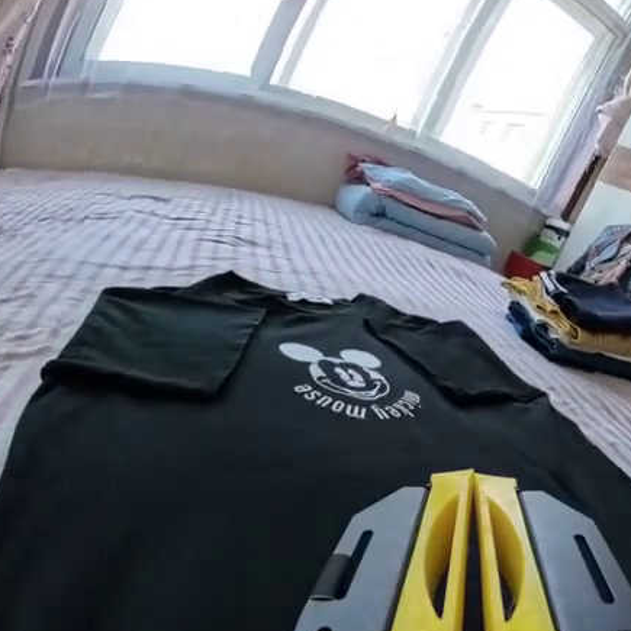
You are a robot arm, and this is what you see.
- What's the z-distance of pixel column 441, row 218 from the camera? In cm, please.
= 143.7
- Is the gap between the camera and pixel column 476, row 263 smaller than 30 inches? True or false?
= false
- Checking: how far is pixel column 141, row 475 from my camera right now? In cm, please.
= 22.8
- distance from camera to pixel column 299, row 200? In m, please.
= 1.744
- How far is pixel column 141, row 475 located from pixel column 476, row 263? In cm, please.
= 145.0
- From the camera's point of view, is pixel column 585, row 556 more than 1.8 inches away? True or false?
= true
